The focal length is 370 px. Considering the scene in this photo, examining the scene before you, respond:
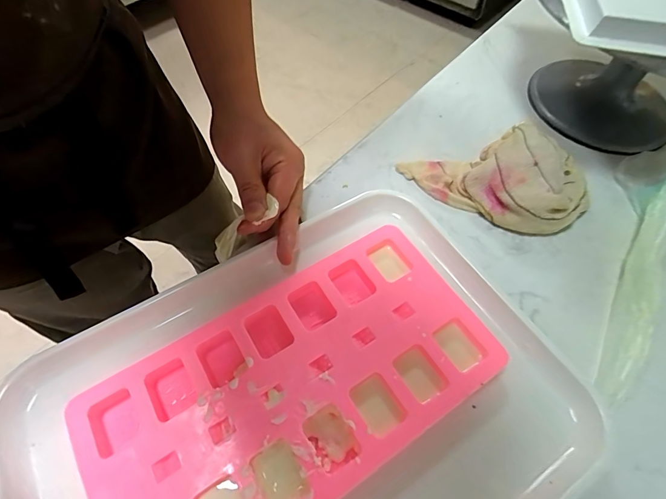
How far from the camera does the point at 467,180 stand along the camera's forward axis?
37.9cm

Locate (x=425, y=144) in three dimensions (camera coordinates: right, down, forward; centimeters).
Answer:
(10.8, -12.3, 43.0)

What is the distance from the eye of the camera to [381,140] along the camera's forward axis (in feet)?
1.43

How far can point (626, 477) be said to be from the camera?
25.4cm

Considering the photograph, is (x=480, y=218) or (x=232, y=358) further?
(x=480, y=218)

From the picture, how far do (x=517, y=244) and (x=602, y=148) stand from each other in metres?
0.20

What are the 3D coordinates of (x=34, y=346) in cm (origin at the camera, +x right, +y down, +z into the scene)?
(-93.3, 30.2, 115.2)

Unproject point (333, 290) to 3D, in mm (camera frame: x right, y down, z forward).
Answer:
(0, 33, 302)

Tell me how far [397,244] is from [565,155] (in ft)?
0.73

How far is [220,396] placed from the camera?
259 mm

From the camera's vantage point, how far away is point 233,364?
28.6 cm

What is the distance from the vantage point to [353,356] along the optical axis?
276 millimetres

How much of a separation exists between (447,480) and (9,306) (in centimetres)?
63.1

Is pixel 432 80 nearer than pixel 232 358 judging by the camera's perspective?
No

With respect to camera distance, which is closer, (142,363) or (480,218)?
(142,363)

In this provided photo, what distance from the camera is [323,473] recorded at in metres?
0.24

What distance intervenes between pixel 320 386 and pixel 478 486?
12.5cm

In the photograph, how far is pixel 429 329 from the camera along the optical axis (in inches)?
11.25

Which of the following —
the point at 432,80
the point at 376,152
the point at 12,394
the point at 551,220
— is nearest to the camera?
the point at 12,394

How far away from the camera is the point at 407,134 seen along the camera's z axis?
0.44 m

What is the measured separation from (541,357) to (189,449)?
0.868 ft

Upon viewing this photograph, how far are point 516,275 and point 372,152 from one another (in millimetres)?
200

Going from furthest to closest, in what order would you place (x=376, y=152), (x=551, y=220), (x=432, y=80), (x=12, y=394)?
(x=432, y=80), (x=376, y=152), (x=551, y=220), (x=12, y=394)
